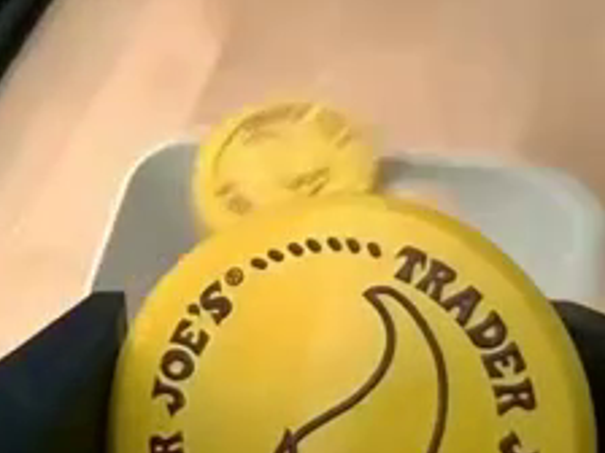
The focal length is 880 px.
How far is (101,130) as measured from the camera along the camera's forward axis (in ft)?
1.264

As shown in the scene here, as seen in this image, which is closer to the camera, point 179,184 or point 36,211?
point 179,184

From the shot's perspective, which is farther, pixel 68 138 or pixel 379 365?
pixel 68 138

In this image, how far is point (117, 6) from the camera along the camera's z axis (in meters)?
0.431

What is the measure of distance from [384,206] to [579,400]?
25mm

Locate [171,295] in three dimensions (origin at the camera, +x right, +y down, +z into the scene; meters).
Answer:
(-0.013, 0.007, 0.086)

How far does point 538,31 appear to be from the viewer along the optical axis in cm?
40.2

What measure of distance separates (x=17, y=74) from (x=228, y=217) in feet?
0.766

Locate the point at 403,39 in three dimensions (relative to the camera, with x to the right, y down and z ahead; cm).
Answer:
(4.6, -8.7, 40.6)

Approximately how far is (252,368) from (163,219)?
0.657ft

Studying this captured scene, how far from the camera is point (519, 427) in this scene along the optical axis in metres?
0.082

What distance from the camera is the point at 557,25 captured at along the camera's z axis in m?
0.403

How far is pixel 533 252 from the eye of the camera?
0.278 metres

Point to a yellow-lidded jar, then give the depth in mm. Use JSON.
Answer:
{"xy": [355, 413], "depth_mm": 82}

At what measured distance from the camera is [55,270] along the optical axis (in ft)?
1.137

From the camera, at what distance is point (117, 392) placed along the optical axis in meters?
0.085

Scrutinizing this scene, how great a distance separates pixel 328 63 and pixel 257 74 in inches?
1.28

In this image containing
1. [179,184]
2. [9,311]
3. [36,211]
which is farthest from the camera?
[36,211]
